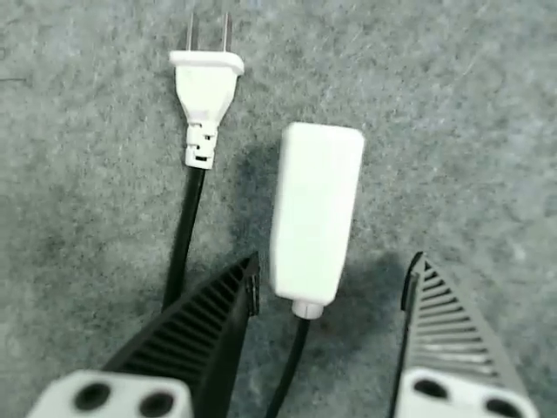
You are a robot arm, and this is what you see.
<question>Measure the width of the white outlet socket at 315,210 from the image. Round it.</question>
<answer>2 cm</answer>
<question>Give me the range from the camera to the white two-prong plug at 205,82. Round it.</question>
<answer>13 cm</answer>
<question>The white outlet socket at 315,210, length end to end? Round it.</question>
<answer>5 cm</answer>
